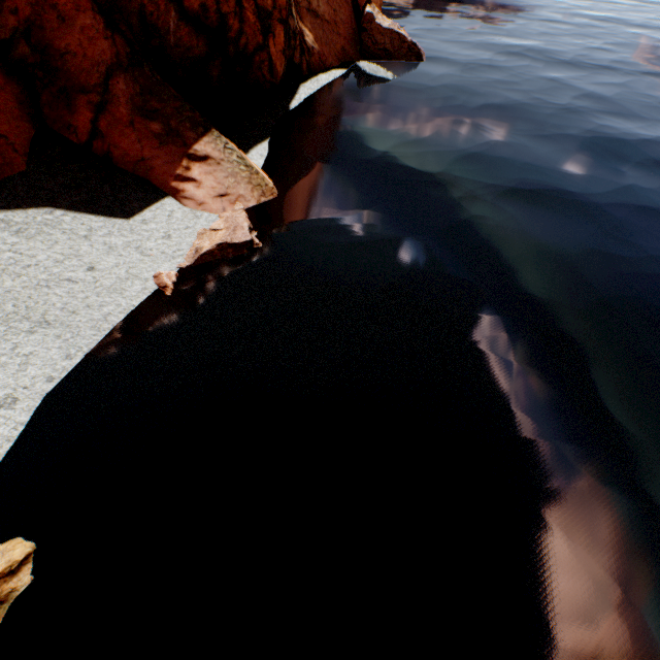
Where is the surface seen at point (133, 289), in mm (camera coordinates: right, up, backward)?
(-5604, 1162, -9414)

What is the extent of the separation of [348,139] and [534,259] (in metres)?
10.6

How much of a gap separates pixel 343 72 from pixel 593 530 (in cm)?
2764

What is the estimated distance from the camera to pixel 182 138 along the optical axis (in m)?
12.0

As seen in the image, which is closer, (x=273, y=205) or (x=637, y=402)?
(x=637, y=402)

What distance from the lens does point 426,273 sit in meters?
10.8

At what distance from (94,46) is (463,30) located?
38.1 meters

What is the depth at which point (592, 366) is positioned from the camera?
896 centimetres

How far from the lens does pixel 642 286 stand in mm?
11125

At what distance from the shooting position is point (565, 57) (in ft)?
97.3

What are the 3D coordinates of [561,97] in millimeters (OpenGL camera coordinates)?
(15950, 16021, -22734)

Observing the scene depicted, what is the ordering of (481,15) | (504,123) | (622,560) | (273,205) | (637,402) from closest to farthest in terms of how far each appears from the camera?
(622,560) < (637,402) < (273,205) < (504,123) < (481,15)

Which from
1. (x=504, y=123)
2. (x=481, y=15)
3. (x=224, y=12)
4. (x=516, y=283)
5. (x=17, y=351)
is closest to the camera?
(x=17, y=351)

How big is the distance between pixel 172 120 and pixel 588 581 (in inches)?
678

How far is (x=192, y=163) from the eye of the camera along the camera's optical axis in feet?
39.1

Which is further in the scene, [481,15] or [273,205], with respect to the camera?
[481,15]

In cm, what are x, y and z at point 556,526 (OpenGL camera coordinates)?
(446, -387, -651)

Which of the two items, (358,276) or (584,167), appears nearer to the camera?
(358,276)

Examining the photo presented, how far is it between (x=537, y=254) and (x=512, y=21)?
148 feet

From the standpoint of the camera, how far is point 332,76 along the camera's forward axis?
2206 cm

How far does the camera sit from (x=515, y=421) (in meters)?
7.82

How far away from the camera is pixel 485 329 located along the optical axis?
31.2ft

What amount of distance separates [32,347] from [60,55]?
31.8ft
